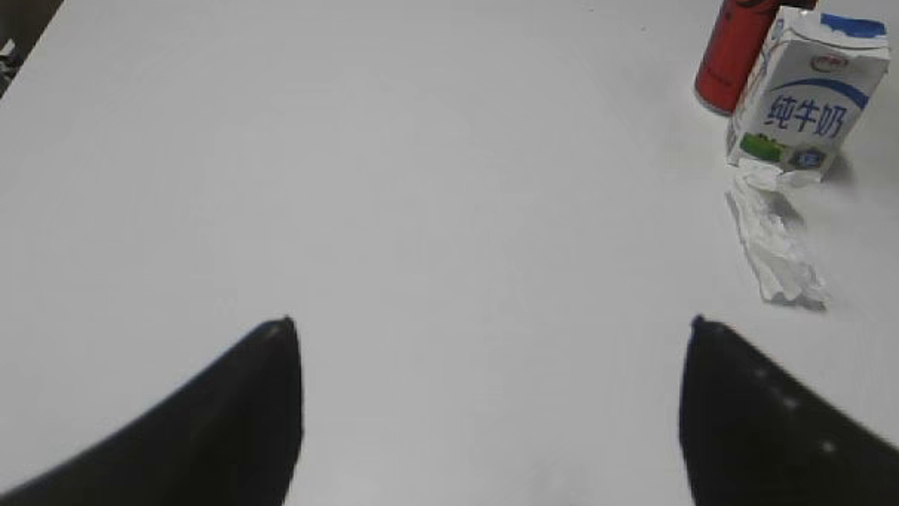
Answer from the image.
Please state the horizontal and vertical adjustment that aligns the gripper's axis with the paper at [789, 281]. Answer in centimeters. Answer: right 17.6, down 13.2
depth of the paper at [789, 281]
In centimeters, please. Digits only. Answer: 42.0
